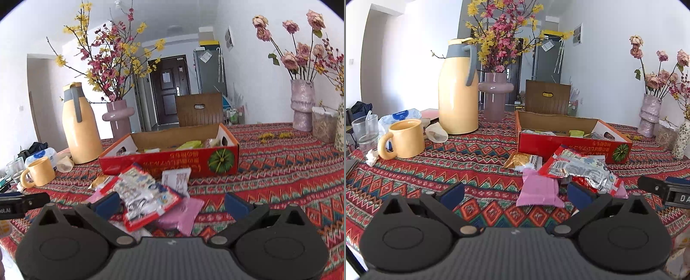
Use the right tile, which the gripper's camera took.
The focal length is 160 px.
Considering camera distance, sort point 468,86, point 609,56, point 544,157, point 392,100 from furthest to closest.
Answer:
point 392,100, point 609,56, point 468,86, point 544,157

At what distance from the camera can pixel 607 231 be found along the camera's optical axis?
0.169 ft

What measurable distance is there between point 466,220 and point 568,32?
60.4 centimetres

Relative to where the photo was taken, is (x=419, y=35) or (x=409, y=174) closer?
(x=409, y=174)

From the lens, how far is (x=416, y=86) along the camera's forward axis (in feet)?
8.294

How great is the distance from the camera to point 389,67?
231.0cm

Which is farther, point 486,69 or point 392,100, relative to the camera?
point 392,100

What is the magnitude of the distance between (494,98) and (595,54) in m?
1.607

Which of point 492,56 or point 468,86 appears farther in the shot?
point 492,56

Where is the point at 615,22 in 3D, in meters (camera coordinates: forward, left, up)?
(0.982, -0.966, 1.167)

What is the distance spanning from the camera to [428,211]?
72 millimetres

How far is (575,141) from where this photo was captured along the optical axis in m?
0.355

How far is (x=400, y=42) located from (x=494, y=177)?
3.619m

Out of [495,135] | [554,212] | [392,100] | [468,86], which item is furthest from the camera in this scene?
[392,100]

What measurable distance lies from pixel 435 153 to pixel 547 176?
10.84 inches

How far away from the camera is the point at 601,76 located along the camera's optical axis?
4.748 feet

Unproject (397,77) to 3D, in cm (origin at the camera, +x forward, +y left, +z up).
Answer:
(242.1, 243.8, 136.8)

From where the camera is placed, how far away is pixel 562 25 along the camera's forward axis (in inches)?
105.47

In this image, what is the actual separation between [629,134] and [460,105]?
80.9 centimetres

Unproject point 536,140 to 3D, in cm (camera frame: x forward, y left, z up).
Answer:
(35.3, -4.5, 0.7)

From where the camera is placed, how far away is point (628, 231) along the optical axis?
47mm

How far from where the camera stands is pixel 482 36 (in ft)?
1.462

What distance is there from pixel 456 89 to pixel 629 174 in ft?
1.789
